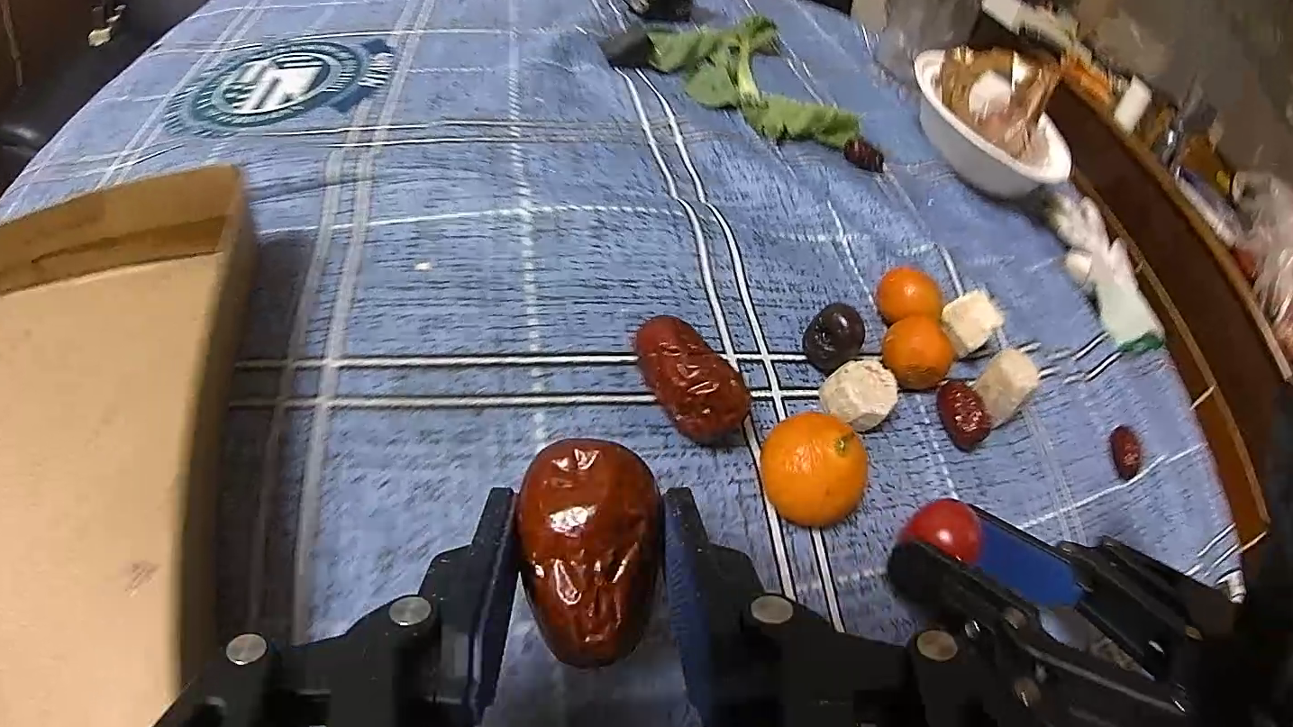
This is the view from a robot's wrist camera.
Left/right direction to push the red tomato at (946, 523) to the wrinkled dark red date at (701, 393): left.
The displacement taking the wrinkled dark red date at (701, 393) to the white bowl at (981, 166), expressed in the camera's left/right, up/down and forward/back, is 0.24 metres right, 0.15 metres up and 0.14 metres forward.
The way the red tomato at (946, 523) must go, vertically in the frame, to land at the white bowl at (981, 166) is up.
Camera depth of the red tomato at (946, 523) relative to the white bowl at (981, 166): closer.
